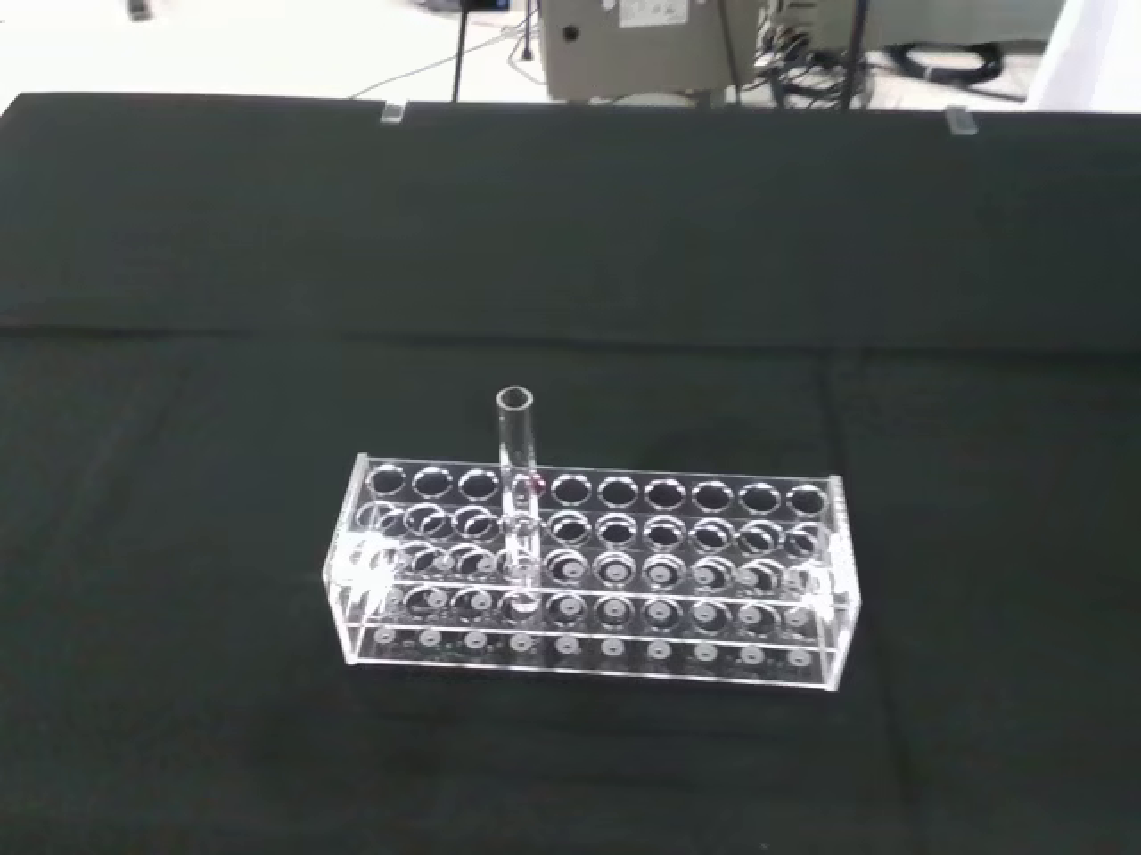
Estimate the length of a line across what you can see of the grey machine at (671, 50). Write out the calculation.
Real span ≈ 39.6 cm
Edges: (542, 50), (755, 50)
Apparent span = 755 - 542 = 213 px
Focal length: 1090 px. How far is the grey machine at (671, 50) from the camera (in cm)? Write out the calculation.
Depth = focal length × real span / apparent span = 1090 × 39.6 / 213 = 202.6 cm
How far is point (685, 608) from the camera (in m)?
0.54
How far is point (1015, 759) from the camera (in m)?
0.52
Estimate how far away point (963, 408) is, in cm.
69.9
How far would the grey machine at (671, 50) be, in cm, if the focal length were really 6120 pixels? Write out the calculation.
Depth = focal length × real span / apparent span = 6120 × 39.6 / 213 = 1137.8 cm
